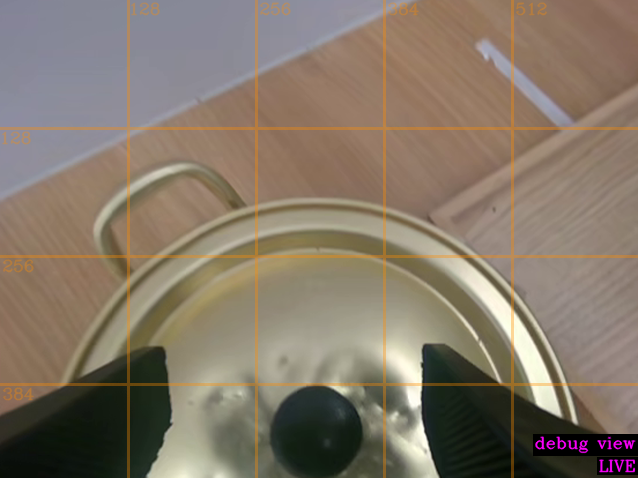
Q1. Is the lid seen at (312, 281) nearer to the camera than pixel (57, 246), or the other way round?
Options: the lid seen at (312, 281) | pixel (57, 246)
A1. the lid seen at (312, 281)

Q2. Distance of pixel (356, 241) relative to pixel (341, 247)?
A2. 6 mm.

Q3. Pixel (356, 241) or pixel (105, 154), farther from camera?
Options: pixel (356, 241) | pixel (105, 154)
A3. pixel (105, 154)

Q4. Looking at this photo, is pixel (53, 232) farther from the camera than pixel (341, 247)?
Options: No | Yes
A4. Yes

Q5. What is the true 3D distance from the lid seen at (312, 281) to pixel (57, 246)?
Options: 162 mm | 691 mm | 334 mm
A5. 162 mm

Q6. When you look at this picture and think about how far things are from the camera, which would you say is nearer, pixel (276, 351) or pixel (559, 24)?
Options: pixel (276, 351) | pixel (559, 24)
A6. pixel (276, 351)

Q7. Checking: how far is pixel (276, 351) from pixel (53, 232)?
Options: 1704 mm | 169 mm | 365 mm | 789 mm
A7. 169 mm

